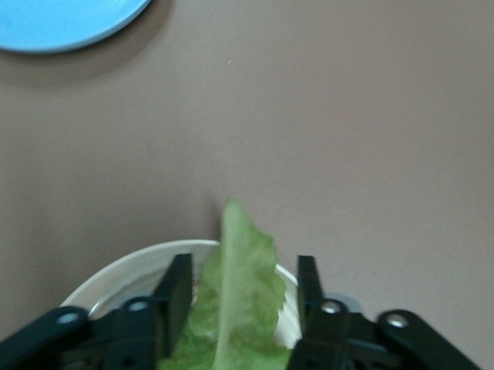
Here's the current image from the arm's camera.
**Question:** which direction should the robot hand go, and how much, to face the lettuce seen at (x=226, y=335) straight on
**Answer:** 1.3 cm left / 5.3 cm down.

**Question:** Tell me the along-axis distance from the gripper's tips to the lettuce seen at (x=226, y=335).
**Answer:** Around 3.6 cm.

